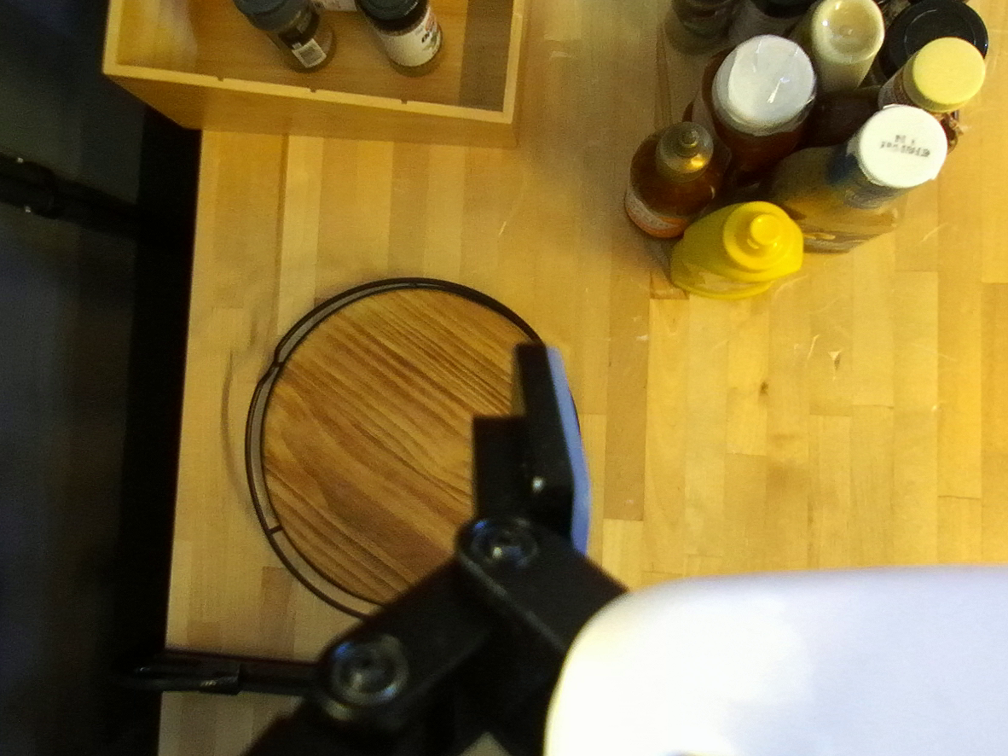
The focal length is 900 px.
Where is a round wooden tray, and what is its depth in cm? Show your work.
Pixel: (391, 367)
Opposite edges: (308, 586), (431, 280)
Span in the image = √((431 - 308)² + (586 - 280)²) = 330 px
Actual span ≈ 24.0 cm
Depth = focal length · actual span / span in the image = 900 · 24.0 / 330 = 65.5 cm
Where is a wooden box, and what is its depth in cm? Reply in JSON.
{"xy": [238, 101], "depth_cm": 63.0}
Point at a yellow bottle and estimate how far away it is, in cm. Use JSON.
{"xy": [738, 248], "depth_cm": 51.7}
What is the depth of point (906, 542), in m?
0.616
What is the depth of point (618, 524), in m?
0.646
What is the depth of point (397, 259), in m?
0.687
